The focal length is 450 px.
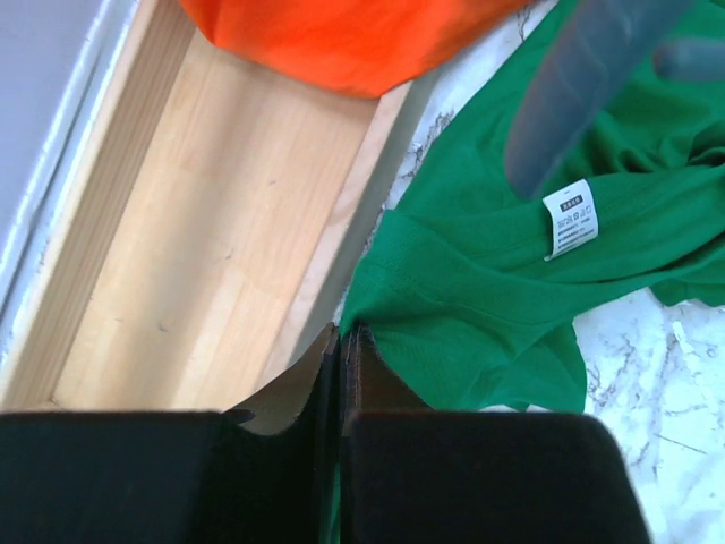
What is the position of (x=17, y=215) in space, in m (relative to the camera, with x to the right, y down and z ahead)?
(-0.357, -0.063, 0.449)

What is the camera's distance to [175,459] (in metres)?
0.03

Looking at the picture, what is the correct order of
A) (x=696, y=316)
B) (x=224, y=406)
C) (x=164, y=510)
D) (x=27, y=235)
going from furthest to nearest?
(x=27, y=235), (x=224, y=406), (x=696, y=316), (x=164, y=510)

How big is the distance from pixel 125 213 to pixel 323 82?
0.22 m

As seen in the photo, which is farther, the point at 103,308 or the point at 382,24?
the point at 103,308

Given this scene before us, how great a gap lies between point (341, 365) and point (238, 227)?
11.64 inches

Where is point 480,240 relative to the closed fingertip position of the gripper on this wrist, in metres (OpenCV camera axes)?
(0.060, -0.036, 0.055)

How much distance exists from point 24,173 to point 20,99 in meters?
0.07

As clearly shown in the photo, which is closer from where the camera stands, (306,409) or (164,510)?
(164,510)

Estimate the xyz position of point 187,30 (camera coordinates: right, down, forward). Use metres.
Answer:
(-0.156, -0.216, 0.383)

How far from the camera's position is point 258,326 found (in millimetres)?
370

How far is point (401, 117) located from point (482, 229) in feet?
0.46

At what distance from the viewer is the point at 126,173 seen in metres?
0.39

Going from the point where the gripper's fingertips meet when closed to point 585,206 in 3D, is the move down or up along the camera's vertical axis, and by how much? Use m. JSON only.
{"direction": "up", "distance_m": 0.052}

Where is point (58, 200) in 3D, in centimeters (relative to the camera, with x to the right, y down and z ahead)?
(-31.4, -7.9, 44.7)

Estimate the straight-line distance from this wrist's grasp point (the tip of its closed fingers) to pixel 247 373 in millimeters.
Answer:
249

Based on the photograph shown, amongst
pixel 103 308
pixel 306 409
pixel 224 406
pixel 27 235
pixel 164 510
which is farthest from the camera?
pixel 27 235

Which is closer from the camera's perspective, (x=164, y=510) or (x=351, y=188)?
(x=164, y=510)

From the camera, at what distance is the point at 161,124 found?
1.305 feet

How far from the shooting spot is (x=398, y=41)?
0.969 ft

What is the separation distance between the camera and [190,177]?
0.39 m

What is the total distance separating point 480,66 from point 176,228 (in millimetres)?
286

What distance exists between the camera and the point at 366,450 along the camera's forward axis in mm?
32

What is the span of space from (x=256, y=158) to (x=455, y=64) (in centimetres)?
17.7

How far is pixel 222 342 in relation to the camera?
37.8cm

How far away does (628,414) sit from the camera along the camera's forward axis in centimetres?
30.5

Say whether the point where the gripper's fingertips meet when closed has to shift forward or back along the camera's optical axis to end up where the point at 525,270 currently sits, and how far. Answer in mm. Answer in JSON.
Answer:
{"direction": "forward", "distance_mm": 64}
